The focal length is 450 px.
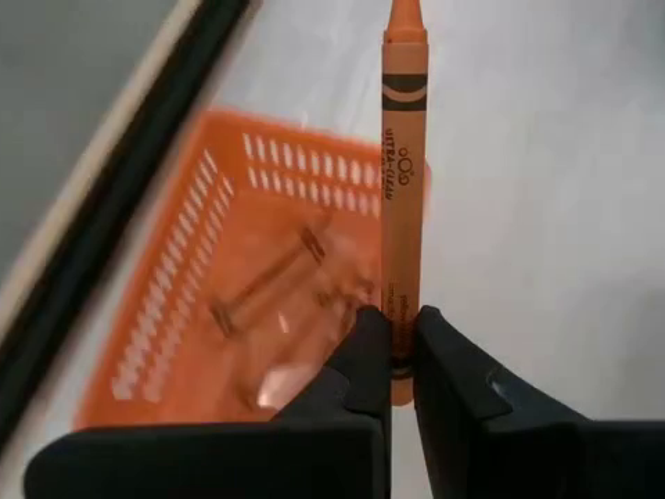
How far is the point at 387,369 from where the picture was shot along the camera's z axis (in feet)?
0.242

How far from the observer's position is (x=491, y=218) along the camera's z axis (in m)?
0.259

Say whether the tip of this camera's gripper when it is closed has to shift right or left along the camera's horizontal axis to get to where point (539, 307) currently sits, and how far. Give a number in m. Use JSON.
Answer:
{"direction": "right", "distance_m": 0.098}

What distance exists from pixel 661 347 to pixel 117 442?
28.5cm

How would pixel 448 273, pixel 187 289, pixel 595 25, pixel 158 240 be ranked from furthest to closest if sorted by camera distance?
1. pixel 595 25
2. pixel 448 273
3. pixel 187 289
4. pixel 158 240

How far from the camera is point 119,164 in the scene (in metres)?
0.246

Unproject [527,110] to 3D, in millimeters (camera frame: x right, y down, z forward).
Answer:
(127, -91, 284)

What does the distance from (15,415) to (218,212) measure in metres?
0.132

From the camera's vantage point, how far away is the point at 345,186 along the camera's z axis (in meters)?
0.236

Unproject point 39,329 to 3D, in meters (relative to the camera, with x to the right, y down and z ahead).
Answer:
(-0.137, 0.037, 0.217)

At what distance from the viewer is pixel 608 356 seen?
0.234m

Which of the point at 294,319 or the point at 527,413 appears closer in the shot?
the point at 527,413

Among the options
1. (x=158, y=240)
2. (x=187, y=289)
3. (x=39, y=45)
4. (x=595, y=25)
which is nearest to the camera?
(x=158, y=240)

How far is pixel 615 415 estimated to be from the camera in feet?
0.735

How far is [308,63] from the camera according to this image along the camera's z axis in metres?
0.293

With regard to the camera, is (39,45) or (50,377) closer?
(50,377)

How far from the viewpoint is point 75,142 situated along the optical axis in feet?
3.584

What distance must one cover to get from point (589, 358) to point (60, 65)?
1.333 meters

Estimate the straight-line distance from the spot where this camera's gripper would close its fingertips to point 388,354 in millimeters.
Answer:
30

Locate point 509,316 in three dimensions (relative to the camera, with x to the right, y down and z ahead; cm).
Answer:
(9.7, 3.7, 24.0)

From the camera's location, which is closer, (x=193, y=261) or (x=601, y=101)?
(x=193, y=261)

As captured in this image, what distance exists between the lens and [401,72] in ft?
0.252

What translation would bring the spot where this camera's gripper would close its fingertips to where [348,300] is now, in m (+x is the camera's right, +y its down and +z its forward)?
(-0.009, 0.006, 0.123)

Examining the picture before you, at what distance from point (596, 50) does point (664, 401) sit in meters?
0.233

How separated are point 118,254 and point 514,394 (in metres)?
0.226

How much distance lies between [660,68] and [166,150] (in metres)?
0.331

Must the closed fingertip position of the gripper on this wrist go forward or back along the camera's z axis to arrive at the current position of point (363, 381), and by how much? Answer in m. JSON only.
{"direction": "back", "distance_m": 0.040}
